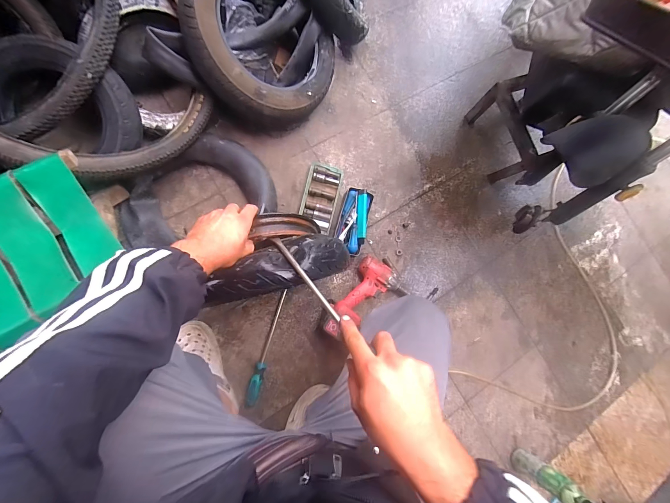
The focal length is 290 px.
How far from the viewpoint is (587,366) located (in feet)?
3.175

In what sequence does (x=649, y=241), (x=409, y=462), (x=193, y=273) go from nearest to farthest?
1. (x=409, y=462)
2. (x=193, y=273)
3. (x=649, y=241)

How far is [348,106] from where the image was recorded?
929 mm

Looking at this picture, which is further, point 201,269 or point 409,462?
point 201,269

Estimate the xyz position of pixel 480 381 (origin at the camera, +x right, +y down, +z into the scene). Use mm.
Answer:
(446, 398, 900)

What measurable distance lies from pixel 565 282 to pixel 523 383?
0.362m

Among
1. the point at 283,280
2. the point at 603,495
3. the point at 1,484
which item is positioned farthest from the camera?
the point at 603,495

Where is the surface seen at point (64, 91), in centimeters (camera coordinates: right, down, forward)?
(-59.5, -35.2, 64.6)

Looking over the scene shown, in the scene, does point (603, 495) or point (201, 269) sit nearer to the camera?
point (201, 269)

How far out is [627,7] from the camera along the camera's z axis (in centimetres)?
36.2

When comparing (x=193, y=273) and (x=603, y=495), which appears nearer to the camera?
(x=193, y=273)

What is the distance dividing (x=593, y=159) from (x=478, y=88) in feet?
2.060

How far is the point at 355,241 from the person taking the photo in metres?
0.824

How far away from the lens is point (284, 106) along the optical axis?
767mm

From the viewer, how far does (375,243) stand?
896mm

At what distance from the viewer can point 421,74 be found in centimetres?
98.8

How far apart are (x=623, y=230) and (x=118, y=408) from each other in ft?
4.805

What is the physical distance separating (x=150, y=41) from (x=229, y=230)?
573 mm

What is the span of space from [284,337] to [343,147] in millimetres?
595

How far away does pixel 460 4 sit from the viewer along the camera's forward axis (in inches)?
41.11

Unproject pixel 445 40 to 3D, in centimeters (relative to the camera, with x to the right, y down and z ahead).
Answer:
(38.1, -73.1, 101.4)

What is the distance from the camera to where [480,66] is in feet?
3.296

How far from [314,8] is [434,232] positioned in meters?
0.701
